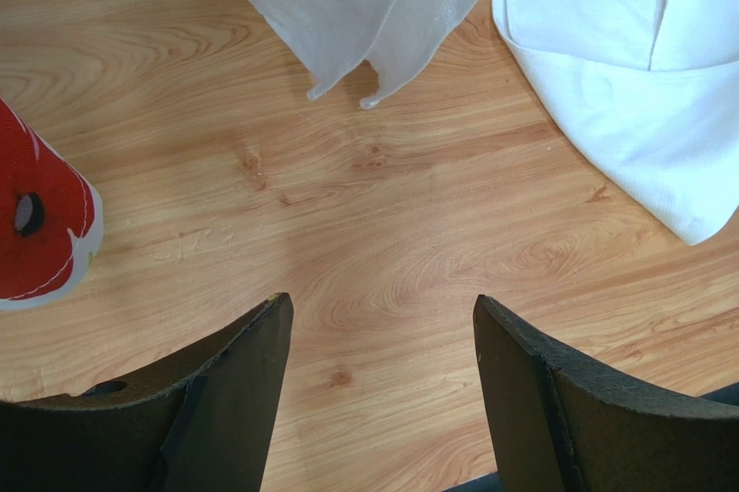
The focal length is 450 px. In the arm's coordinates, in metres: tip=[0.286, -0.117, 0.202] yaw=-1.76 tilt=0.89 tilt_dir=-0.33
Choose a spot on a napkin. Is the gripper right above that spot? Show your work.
Napkin: pixel (651, 121)
Spot straight below the gripper: (339, 275)
Error right in the image ≈ 0.267 m
Error up in the image ≈ 0.135 m
Image right, in the arm's axes = (cos(yaw), sin(yaw)) = (cos(-1.76), sin(-1.76)) = (-0.188, -0.982)
Image up, in the arm's axes = (-sin(yaw), cos(yaw)) = (0.982, -0.188)
Move = error right × image right + error up × image up = 0.267 × (-0.188, -0.982) + 0.135 × (0.982, -0.188) = (0.082, -0.288) m
New position = tip + move = (0.286, -0.117) + (0.082, -0.288) = (0.368, -0.405) m
Length of the move = √(0.082² + (-0.288)²) = 0.299 m
Lined up (within 0.02 m)? 0.299 ≥ 0.02, so no
